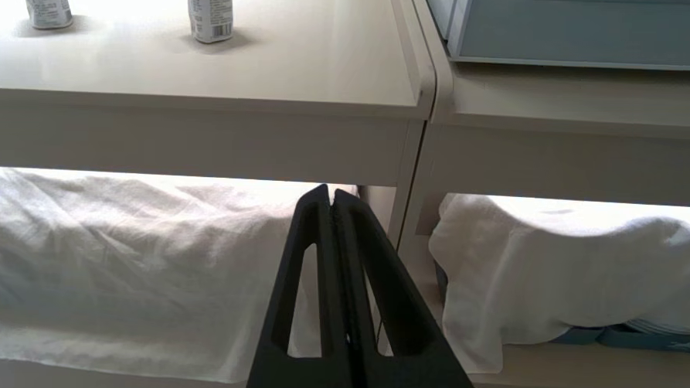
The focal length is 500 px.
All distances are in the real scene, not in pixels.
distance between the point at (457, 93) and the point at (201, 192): 468 millimeters
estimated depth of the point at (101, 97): 478 millimeters
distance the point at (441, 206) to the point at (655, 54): 391 millimeters
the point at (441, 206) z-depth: 878 millimeters
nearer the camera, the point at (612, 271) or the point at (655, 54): The point at (655, 54)
